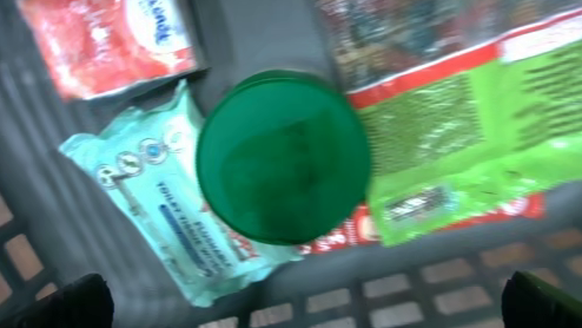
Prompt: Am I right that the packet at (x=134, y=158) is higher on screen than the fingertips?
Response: yes

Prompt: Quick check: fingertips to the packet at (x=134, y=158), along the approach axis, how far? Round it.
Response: 10 cm

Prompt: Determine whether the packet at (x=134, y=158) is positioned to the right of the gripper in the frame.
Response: no

